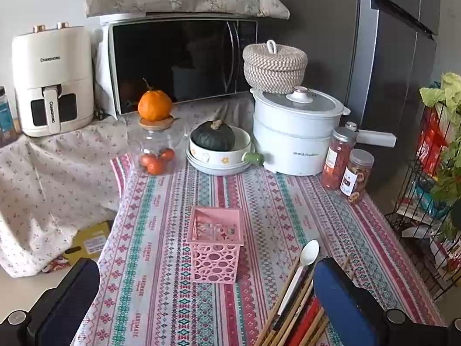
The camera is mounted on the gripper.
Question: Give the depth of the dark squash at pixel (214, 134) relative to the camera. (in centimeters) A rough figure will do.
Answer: 63cm

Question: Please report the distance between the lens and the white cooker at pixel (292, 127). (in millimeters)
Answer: 578mm

